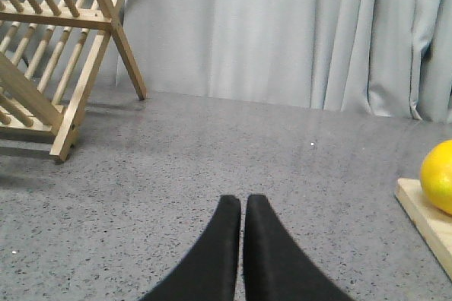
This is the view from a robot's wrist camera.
Which side of the photo is the wooden drying rack @ <33, 114> not on, right or left?
right
For the shortest reach from an image edge to the wooden drying rack @ <33, 114>, should the arm enter from the left or right edge?
left
